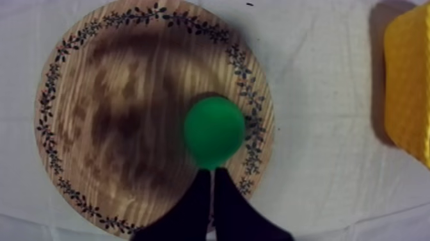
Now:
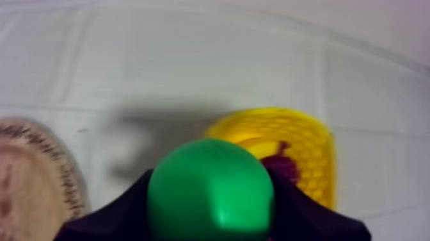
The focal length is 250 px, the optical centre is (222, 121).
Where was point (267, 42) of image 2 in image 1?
out of view
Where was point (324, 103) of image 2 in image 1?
out of view
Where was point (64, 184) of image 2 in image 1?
[236, 75]
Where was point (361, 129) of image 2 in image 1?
out of view
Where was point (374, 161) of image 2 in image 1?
out of view
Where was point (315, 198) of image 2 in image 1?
out of view
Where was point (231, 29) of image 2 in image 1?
out of view
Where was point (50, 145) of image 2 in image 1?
[208, 26]
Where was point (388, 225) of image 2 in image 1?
out of view
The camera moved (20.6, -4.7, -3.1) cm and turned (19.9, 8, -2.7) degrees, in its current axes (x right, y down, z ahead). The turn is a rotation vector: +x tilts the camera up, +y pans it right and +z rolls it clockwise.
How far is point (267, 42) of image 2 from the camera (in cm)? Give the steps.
Match in image 1: out of view, so can't triangulate
Estimated depth ≈ 42.5 cm
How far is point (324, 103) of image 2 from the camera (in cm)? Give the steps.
Match in image 1: out of view, so can't triangulate
Estimated depth ≈ 42.9 cm
